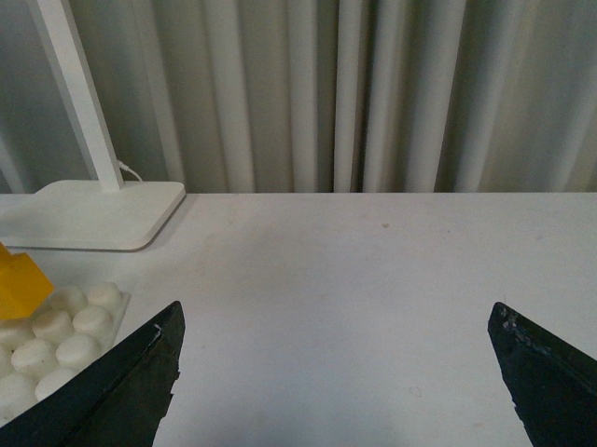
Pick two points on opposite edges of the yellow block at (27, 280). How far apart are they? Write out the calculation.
Real size ≈ 4.5 cm
Endpoints: (27, 254), (27, 318)
Apparent size = 318 - 254 = 64 px
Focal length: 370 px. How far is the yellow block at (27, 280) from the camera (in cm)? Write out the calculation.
Distance = focal length * real size / apparent size = 370 * 4.5 / 64 = 26.0 cm
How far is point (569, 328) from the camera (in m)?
0.320
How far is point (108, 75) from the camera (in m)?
0.535
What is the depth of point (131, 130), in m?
0.577
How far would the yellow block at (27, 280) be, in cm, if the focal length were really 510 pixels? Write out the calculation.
Distance = focal length * real size / apparent size = 510 * 4.5 / 64 = 35.9 cm
